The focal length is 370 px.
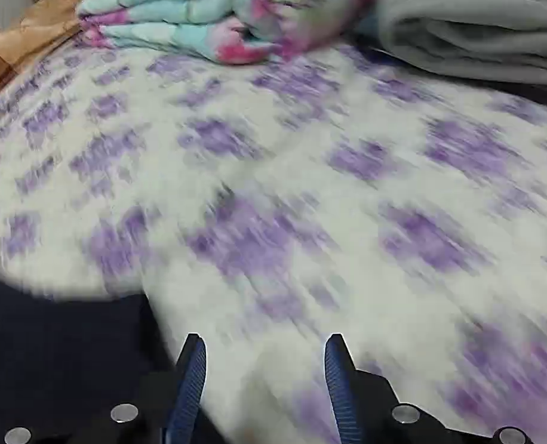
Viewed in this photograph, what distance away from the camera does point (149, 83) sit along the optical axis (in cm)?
36.3

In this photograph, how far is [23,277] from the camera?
208 millimetres

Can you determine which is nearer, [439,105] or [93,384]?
[93,384]

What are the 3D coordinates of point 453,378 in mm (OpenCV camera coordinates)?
(84, 70, 144)

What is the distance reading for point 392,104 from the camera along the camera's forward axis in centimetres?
28.5

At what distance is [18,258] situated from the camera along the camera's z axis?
0.224 meters

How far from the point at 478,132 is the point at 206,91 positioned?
9.25 inches

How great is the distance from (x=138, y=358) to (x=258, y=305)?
2.62 inches

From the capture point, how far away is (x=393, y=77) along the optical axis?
31.1 centimetres

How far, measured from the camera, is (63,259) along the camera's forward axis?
21.2 cm

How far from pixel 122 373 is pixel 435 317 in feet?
0.494

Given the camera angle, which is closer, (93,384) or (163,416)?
(163,416)

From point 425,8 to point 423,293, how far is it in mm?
238

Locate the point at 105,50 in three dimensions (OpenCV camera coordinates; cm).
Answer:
(-25.0, -26.5, 47.2)

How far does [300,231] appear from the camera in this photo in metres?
0.212

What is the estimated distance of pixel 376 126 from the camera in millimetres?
269

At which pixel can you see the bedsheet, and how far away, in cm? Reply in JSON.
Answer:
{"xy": [383, 216], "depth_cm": 21.2}

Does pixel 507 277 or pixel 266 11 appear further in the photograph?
pixel 266 11
